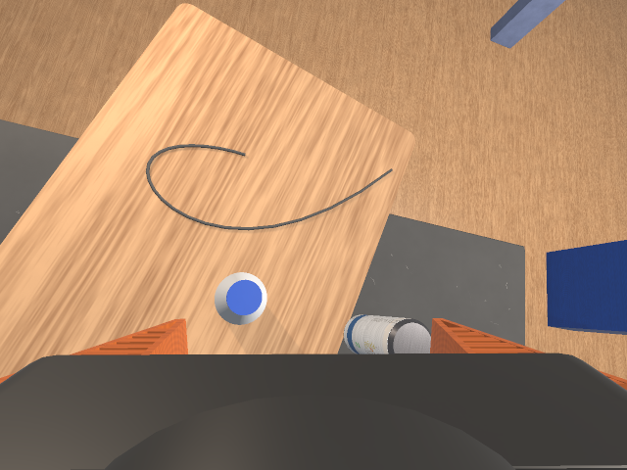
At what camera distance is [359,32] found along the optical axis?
1573 millimetres

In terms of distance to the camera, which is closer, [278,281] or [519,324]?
[278,281]

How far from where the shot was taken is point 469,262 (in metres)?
0.535

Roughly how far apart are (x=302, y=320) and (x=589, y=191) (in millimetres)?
2033

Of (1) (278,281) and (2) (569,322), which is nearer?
(1) (278,281)

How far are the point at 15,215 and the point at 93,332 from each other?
0.530 feet

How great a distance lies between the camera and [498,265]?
0.549 m

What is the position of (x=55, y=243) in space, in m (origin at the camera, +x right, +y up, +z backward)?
(-0.300, -0.010, -0.386)

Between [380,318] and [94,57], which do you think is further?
[94,57]

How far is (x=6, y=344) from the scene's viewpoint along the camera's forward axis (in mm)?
356

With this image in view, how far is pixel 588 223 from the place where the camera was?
5.678 ft

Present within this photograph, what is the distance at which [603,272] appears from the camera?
1346mm

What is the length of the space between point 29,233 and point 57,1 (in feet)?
4.449

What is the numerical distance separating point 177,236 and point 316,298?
20.0 centimetres

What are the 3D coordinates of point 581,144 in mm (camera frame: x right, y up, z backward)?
(1482, 501, -1836)

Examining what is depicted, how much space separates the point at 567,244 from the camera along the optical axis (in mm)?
1664

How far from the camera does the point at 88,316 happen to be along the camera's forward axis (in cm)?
38.1
